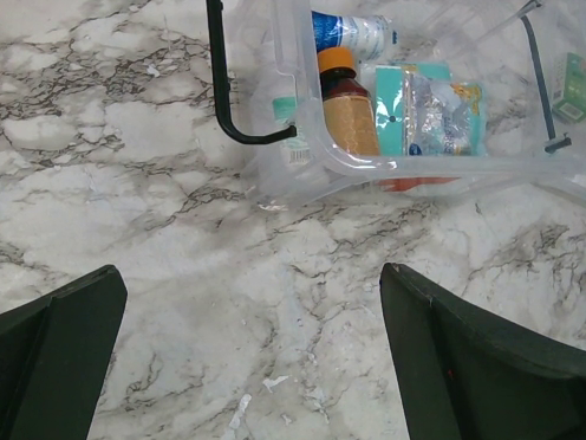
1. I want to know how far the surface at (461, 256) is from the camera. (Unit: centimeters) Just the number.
38.7
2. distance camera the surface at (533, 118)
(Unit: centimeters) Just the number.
45.3
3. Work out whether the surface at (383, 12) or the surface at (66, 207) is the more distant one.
surface at (383, 12)
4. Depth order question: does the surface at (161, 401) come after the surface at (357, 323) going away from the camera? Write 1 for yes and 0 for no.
0
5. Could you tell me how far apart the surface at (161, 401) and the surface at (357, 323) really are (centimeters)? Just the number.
14.4
